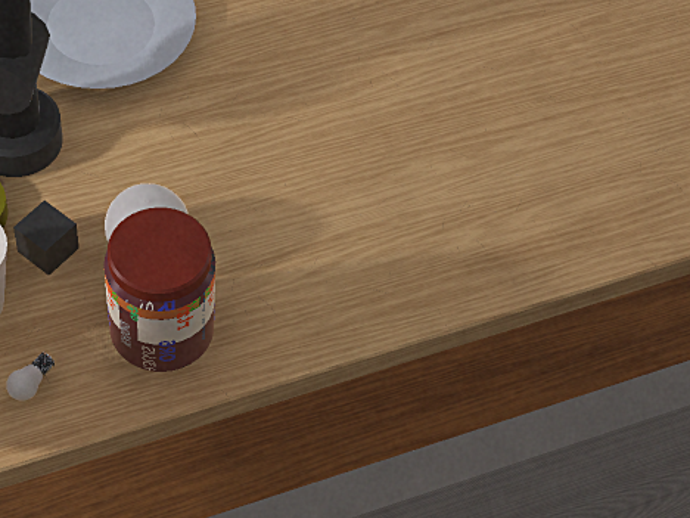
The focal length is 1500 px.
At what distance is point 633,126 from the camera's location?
51.29 inches

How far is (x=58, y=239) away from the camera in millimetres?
1147

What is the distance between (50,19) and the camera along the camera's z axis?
131.0cm

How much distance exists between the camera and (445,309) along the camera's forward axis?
1.18 metres

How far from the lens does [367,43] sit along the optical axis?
1.33 meters

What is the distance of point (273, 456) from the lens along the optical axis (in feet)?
6.49

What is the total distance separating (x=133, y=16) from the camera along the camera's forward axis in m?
1.32

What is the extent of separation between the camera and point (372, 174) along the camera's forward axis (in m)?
1.25
